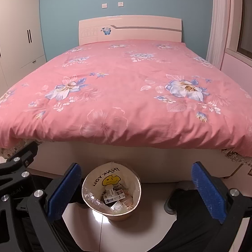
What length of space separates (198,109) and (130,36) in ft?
6.946

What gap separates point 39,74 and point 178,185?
1337 millimetres

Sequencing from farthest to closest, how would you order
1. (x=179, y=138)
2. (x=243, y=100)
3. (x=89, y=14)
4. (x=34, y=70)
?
(x=89, y=14)
(x=34, y=70)
(x=243, y=100)
(x=179, y=138)

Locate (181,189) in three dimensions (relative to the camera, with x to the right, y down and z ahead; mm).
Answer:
(307, 357, 667)

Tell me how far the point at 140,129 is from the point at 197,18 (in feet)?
8.103

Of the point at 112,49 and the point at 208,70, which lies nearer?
the point at 208,70

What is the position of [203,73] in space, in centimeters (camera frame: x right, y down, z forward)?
(51.6, -36.0, 77.6)

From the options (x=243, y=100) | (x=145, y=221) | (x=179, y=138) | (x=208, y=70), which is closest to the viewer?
(x=179, y=138)

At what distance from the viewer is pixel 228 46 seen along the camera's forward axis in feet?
4.459

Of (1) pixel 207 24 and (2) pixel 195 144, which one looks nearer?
(2) pixel 195 144

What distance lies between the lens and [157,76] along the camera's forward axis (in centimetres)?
70.6

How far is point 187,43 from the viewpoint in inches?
76.57

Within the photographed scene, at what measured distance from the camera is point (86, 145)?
0.579 metres

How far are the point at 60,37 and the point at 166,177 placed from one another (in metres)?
2.825

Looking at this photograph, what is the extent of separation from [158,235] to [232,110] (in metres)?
0.724

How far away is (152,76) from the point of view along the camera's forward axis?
0.711 metres

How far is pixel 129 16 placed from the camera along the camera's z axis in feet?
5.748

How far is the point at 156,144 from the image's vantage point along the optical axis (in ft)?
1.408

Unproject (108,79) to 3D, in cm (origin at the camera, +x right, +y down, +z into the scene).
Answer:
(-9.5, -24.0, 69.2)

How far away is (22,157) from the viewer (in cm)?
10.3

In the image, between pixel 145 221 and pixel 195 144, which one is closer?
pixel 195 144

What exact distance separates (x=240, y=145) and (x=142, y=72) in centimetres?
63.9

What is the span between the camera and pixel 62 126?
43.7 centimetres
